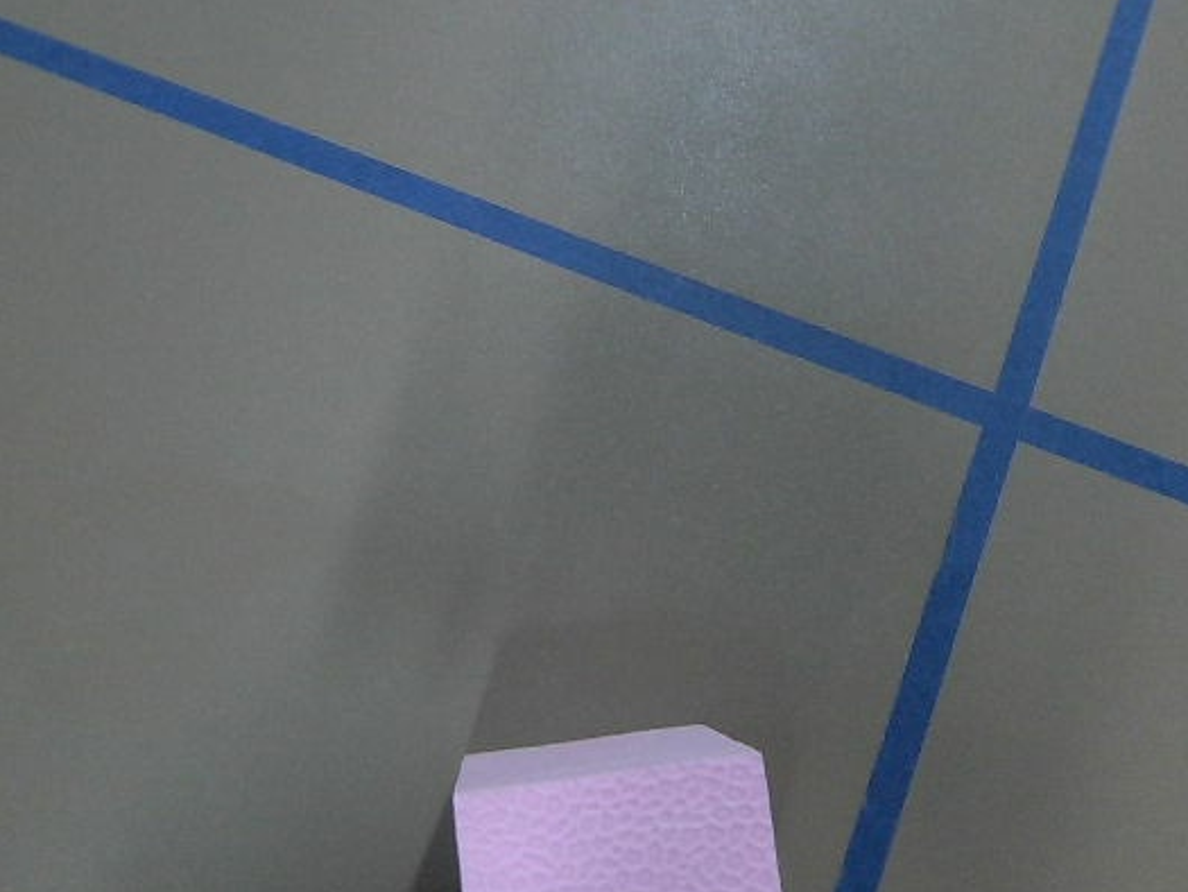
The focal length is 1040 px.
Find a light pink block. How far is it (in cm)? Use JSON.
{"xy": [623, 843], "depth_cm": 20.2}
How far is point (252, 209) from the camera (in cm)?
28.9
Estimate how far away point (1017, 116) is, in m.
0.301
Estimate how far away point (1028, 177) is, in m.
0.298
